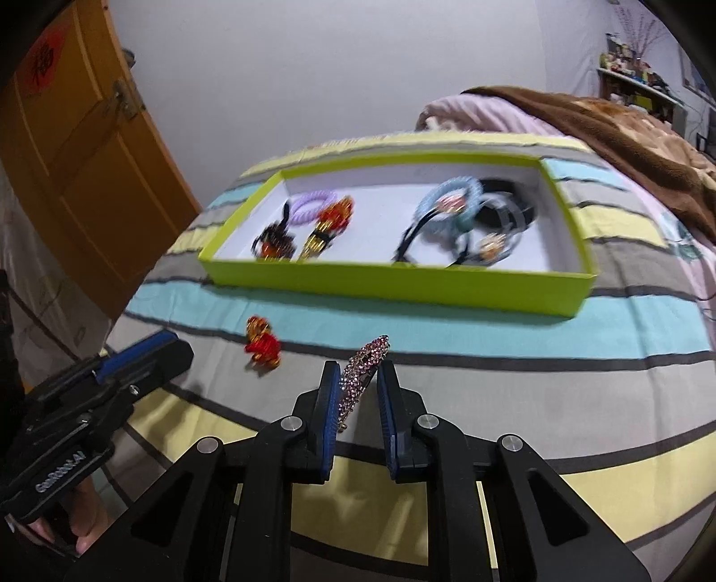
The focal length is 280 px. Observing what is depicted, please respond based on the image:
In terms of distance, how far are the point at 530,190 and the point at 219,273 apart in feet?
0.926

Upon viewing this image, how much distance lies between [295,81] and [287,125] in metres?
0.221

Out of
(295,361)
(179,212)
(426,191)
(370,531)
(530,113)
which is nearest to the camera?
(370,531)

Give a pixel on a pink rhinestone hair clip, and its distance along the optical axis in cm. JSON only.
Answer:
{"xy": [361, 374], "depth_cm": 13.1}

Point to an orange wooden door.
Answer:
(76,148)

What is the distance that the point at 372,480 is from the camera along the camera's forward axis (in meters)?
0.104

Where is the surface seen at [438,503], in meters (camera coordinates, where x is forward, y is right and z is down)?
(0.048, 0.019, 0.046)

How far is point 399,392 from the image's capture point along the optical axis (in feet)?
0.311

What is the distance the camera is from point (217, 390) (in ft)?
0.510

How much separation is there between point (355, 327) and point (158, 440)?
0.162 metres

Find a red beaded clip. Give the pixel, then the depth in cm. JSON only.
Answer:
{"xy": [262, 343], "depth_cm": 15.0}

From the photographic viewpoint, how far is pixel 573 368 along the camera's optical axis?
10.7 cm

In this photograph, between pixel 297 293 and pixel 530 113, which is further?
pixel 530 113

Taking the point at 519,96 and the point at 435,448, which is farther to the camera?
the point at 519,96

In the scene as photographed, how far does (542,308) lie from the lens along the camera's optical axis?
0.126 meters

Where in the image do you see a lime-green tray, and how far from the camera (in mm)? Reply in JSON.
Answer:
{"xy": [403, 287], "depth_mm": 150}

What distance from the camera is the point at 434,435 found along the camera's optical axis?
0.235ft

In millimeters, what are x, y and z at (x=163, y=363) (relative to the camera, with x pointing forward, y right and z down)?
(111, -96, 31)

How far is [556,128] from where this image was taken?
0.356m

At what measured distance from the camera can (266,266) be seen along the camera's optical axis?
0.175 metres

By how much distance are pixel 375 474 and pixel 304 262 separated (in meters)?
0.120
